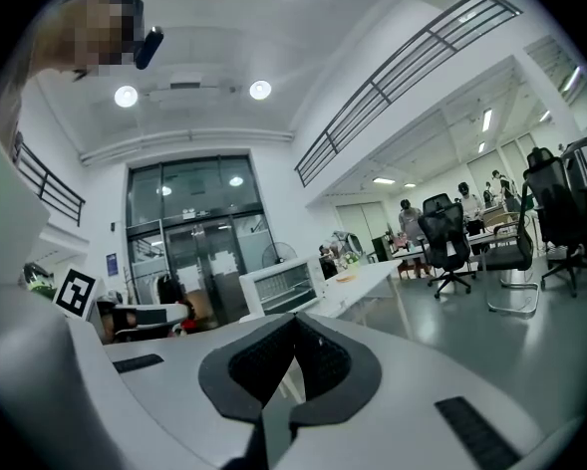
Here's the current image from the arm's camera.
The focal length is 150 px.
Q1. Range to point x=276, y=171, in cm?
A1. Depth: 422.7 centimeters.

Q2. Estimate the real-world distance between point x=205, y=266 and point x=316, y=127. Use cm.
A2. approx 436.5 centimeters

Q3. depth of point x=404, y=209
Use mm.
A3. It's 2447 millimeters away.

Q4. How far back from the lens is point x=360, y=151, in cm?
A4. 245.0 centimeters, roughly.

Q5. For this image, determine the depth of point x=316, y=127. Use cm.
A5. Roughly 351.2 centimeters.

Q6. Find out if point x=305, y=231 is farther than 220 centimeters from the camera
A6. yes

